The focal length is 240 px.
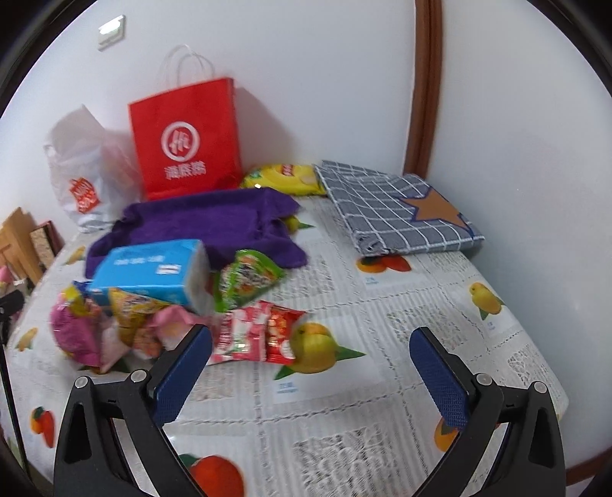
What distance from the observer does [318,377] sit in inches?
7.58

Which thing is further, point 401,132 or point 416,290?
point 401,132

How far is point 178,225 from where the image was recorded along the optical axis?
40.0 centimetres

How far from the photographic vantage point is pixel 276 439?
0.480ft

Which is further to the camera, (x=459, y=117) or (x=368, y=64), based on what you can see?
(x=368, y=64)

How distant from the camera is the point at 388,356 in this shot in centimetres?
20.9

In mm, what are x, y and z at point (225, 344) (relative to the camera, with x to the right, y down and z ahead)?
(-78, 78, 198)

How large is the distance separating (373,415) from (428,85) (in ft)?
2.20

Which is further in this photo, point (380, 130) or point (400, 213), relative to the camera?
point (380, 130)

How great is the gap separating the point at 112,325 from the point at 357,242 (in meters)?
0.35

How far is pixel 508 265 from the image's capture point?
31.8 centimetres

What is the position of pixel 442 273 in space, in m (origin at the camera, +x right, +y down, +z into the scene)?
(0.193, 0.020, 0.307)

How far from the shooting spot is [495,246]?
0.35 m

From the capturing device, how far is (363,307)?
261 millimetres

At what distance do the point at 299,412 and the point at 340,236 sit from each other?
275mm

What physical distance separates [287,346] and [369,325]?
93 mm

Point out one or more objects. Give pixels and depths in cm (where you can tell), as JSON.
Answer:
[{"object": "folded grey checked cloth", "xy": [397, 206], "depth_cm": 44.3}, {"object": "yellow packet", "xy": [134, 310], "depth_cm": 16.6}, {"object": "white plastic bag", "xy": [82, 172]}, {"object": "blue tissue pack", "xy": [153, 270], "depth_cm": 22.0}, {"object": "red paper bag", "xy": [186, 137], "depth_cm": 37.6}, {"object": "big pink bag", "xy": [72, 332]}]

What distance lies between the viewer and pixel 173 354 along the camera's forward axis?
0.248 feet
